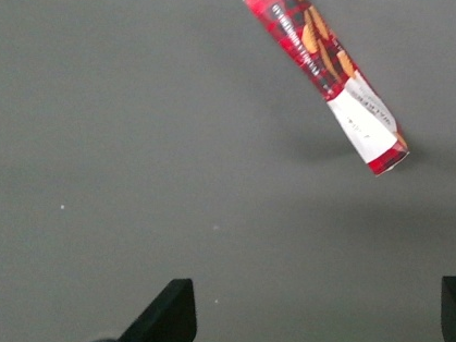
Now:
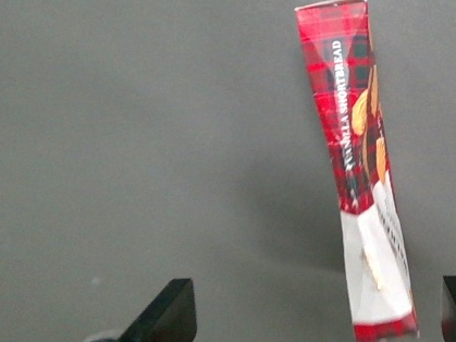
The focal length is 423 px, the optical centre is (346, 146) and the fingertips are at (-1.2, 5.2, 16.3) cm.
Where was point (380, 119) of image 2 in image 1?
[335, 40]
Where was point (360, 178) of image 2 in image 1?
[327, 76]
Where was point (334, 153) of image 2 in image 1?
[305, 70]
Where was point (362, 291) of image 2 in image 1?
[360, 141]
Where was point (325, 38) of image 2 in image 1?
[268, 7]
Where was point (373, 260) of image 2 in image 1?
[358, 120]
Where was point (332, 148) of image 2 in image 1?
[303, 68]
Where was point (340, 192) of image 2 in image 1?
[320, 91]
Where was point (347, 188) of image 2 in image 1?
[322, 86]
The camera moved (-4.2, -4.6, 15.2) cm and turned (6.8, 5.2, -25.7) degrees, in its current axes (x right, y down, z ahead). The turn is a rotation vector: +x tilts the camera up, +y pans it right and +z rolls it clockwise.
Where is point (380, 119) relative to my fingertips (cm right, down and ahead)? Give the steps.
Same point in image 1: (335, 40)
Lens distortion: small
With the camera's turn undone = (335, 40) rotated by (-6.8, -5.2, 25.7) degrees = (334, 88)
Shift in x = 334 − 380 = -46 px
Pixels from centre = 334 − 346 = -12 px
Depth = (focal length × move right − pixels from centre × move ahead) ÷ shift = (423 × (-4.2) − (-12) × 15.2) ÷ (-46) = (-1776.6 − (-182.4)) ÷ (-46) = -1594.2 ÷ (-46) = 34.7 cm
Right of the camera = (x − centre x) × depth ÷ focal length = (380 − 346) × 34.7 ÷ 423 = 2.8 cm
Down from the camera = (y − centre y) × depth ÷ focal length = (119 − 146) × 34.7 ÷ 423 = -2.2 cm
Offset = (right, down, depth) − fingertips = (2.8, -2.2, 34.7) − (-1.2, 5.2, 16.3) = (4.0, -7.4, 18.4) cm
Between the fingers? no
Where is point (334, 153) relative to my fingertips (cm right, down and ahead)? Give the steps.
Same point in image 1: (305, 70)
Lens distortion: small
With the camera's turn undone = (305, 70) rotated by (-6.8, -5.2, 25.7) degrees = (294, 100)
Shift in y = 100 − 153 = -53 px
Pixels from centre = 100 − 146 = -46 px
Depth = (focal length × move down − pixels from centre × move ahead) ÷ shift = (423 × (-4.6) − (-46) × 15.2) ÷ (-53) = (-1945.8 − (-699.2)) ÷ (-53) = -1246.6 ÷ (-53) = 23.5 cm
Right of the camera = (x − centre x) × depth ÷ focal length = (334 − 346) × 23.5 ÷ 423 = -0.7 cm
Down from the camera = (y − centre y) × depth ÷ focal length = (153 − 146) × 23.5 ÷ 423 = 0.4 cm
Offset = (right, down, depth) − fingertips = (-0.7, 0.4, 23.5) − (-1.2, 5.2, 16.3) = (0.5, -4.8, 7.2) cm
Between the fingers? no
